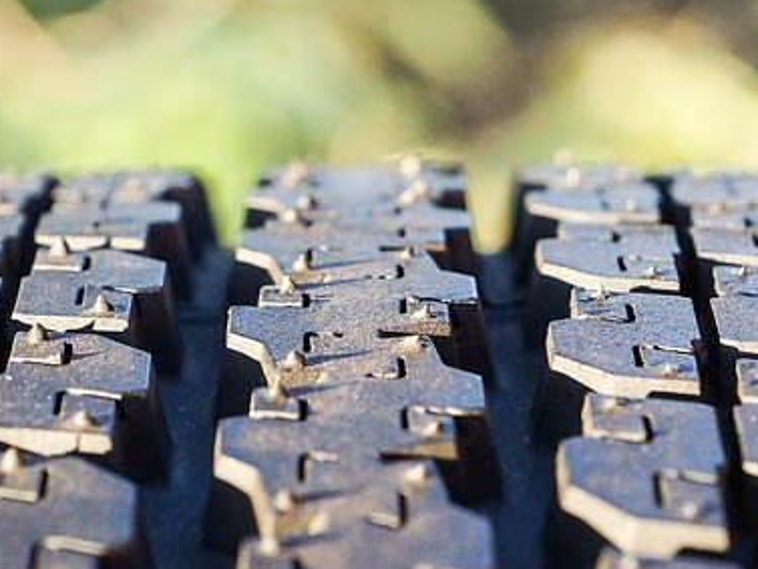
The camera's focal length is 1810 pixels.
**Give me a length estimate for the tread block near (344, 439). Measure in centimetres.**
4.6

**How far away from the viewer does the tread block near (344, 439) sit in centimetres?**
30.1

